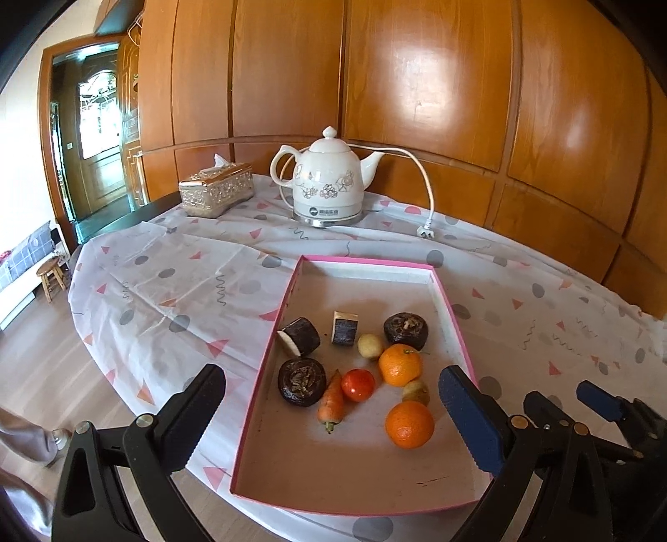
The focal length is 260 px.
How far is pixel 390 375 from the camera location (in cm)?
21.0

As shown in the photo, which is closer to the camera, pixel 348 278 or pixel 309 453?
pixel 309 453

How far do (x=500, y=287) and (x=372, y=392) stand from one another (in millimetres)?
318

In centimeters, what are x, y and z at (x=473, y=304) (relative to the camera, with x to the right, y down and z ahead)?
(20.3, 2.1, 32.8)

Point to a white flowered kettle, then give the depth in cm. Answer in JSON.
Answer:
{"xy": [327, 184], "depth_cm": 44.6}

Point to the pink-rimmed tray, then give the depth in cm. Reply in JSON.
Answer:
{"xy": [288, 307], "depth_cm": 28.5}

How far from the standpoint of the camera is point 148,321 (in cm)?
27.0

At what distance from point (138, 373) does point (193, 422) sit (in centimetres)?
23.8

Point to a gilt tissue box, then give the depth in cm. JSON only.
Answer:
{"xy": [217, 192], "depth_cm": 52.0}

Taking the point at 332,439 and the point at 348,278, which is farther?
the point at 348,278

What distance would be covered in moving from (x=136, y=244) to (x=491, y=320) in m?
0.687

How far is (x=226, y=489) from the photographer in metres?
0.156

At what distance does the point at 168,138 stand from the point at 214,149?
339 mm

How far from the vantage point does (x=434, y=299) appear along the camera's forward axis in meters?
0.319

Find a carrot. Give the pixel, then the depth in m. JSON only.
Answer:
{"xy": [332, 402], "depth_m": 0.189}

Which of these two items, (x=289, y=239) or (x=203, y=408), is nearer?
(x=203, y=408)

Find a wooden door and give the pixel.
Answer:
[98,138]

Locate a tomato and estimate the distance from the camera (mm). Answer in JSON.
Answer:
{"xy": [357, 385], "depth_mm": 199}

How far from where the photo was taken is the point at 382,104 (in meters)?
0.448

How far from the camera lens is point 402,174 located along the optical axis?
0.524 m

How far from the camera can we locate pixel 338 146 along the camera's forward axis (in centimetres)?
43.9

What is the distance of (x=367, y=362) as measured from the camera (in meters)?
0.246

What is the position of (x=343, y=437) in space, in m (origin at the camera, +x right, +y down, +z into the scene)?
(0.010, 0.119, 0.184)
